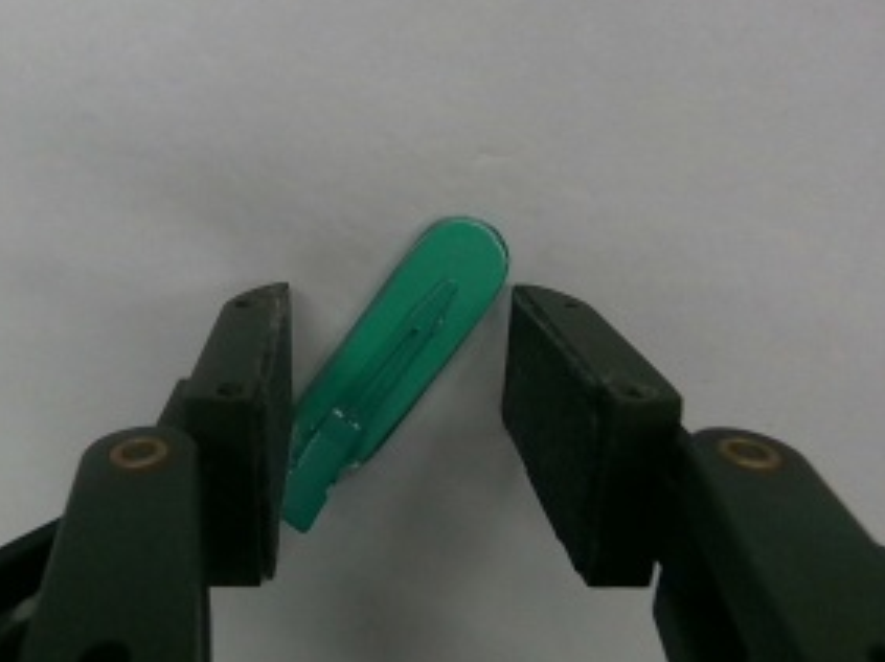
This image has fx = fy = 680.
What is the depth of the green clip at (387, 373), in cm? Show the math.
Physical span ≈ 1.5 cm
Edge pixels: (344, 341), (419, 398)
Apparent span = √((419 − 344)² + (398 − 341)²) = 94 px
Depth = focal length × physical span ÷ apparent span = 680 × 1.5 ÷ 94 = 10.9 cm
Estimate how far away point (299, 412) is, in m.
0.100
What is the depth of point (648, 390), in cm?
7.0
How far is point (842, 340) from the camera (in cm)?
10.9
